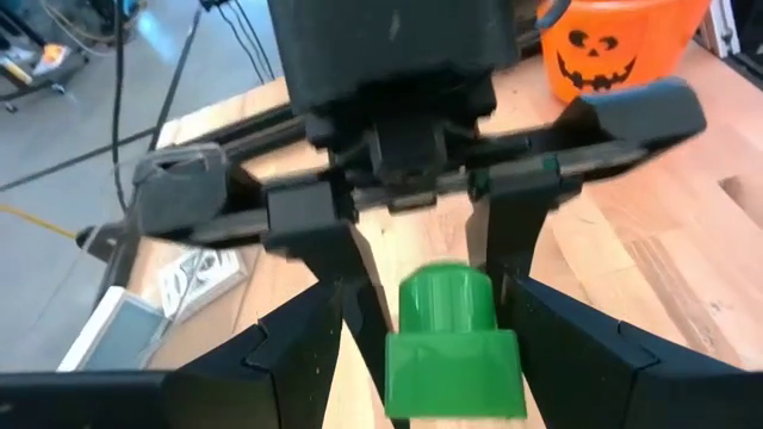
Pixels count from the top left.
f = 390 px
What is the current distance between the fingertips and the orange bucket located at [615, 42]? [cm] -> 32.4cm.
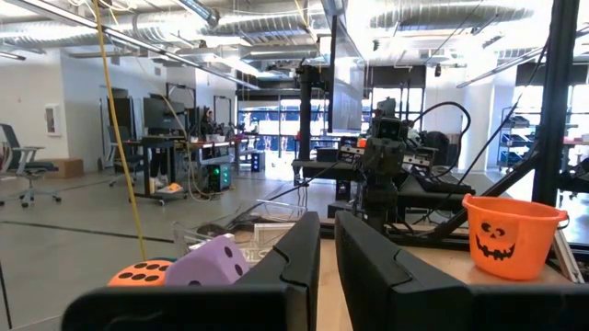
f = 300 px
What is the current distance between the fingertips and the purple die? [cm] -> 28.6cm.
